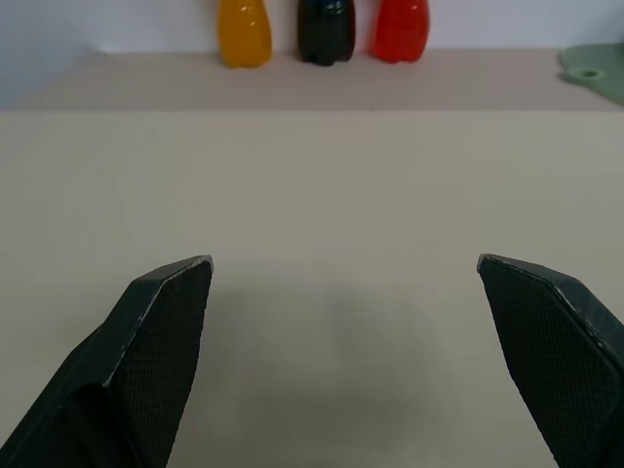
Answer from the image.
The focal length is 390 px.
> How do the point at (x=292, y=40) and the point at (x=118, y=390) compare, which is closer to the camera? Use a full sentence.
Of the point at (x=118, y=390) and the point at (x=292, y=40), the one nearer the lens is the point at (x=118, y=390).
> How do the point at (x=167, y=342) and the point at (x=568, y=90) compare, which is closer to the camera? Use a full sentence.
Of the point at (x=568, y=90) and the point at (x=167, y=342), the one nearer the lens is the point at (x=167, y=342).
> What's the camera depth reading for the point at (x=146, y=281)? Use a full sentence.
The camera is separated from the point at (x=146, y=281) by 75 millimetres.
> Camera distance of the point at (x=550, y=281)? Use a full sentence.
Along the camera's viewing axis, the point at (x=550, y=281) is 74 millimetres out.
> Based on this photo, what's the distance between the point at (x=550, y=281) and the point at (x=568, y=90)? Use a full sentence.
distance from the point at (x=550, y=281) to the point at (x=568, y=90) is roughly 407 millimetres
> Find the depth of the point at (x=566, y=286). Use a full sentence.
From the lens, the point at (x=566, y=286) is about 72 millimetres away.
